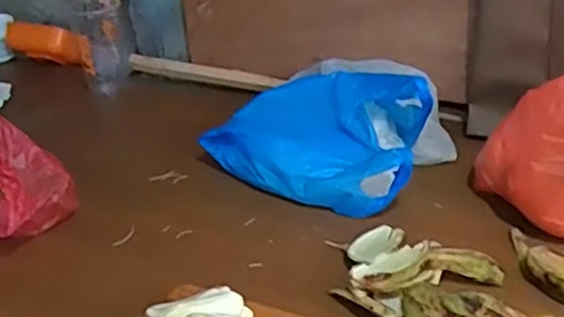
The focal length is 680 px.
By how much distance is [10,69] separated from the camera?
1378 mm

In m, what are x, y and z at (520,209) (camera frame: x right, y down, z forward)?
(0.262, 0.057, 0.758)

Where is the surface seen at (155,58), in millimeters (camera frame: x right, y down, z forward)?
(-231, -182, 1225)

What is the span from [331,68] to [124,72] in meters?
0.453

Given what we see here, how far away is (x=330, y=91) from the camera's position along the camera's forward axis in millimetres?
938

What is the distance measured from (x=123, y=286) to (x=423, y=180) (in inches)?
15.92

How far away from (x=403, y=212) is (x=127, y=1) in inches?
26.98

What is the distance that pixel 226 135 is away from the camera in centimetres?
88.1

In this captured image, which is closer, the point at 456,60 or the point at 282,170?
the point at 282,170

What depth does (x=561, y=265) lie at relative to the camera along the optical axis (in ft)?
2.172

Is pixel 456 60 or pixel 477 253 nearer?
pixel 477 253

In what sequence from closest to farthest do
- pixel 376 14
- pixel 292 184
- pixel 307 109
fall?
pixel 292 184 < pixel 307 109 < pixel 376 14

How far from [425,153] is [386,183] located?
0.149 m

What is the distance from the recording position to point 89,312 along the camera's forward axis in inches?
32.37

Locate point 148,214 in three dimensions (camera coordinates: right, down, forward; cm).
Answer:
(-16.7, 7.0, 83.6)

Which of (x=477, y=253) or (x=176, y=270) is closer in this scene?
(x=477, y=253)

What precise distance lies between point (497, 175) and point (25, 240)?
1.824 feet

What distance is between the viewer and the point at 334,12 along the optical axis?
1.011m

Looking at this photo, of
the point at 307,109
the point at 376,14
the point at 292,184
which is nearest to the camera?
the point at 292,184

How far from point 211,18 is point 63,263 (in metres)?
0.504

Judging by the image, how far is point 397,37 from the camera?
3.292ft

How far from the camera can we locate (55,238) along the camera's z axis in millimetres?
811

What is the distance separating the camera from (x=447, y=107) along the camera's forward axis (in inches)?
39.98
